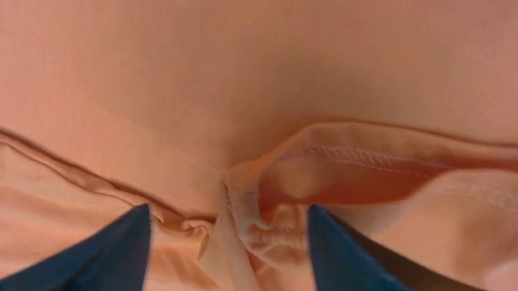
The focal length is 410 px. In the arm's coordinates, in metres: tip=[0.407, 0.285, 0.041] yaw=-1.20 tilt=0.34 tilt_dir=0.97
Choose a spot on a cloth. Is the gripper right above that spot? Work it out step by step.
Cloth: at (234, 69)
Going straight down, the gripper lands at: (238, 181)
Error right in the image ≈ -0.002 m
Error up in the image ≈ 0.046 m
Image right, in the arm's axes = (cos(yaw), sin(yaw)) = (cos(-1.20), sin(-1.20)) = (0.362, -0.932)
Image up, in the arm's axes = (-sin(yaw), cos(yaw)) = (0.932, 0.362)
Move = error right × image right + error up × image up = -0.002 × (0.362, -0.932) + 0.046 × (0.932, 0.362) = (0.042, 0.019) m
Target = tip + move = (0.407, 0.285) + (0.042, 0.019) = (0.449, 0.304) m
Length of the move = √(0.042² + 0.019²) = 0.046 m
Lined up (within 0.02 m)? 0.046 ≥ 0.02, so no
